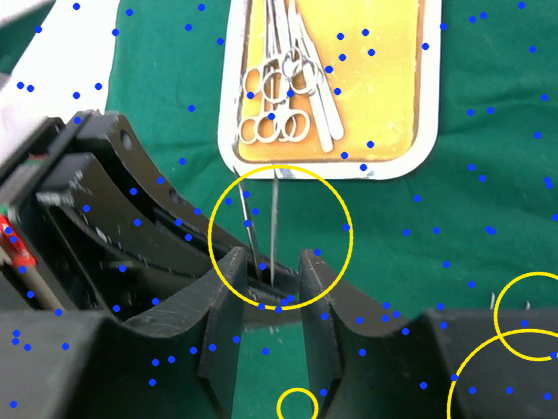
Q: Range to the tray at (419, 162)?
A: 0.261 m
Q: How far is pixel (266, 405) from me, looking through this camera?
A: 0.312 m
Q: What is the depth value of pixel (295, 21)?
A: 0.321 m
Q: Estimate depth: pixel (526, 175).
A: 0.239 m
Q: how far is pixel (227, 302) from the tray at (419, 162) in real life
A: 0.213 m
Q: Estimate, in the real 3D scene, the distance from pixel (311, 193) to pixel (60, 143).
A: 0.215 m
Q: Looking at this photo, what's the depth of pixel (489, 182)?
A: 0.249 m
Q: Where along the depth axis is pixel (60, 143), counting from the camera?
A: 0.117 m
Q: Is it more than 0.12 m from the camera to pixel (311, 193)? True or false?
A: True
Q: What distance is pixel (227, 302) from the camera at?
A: 0.091 m
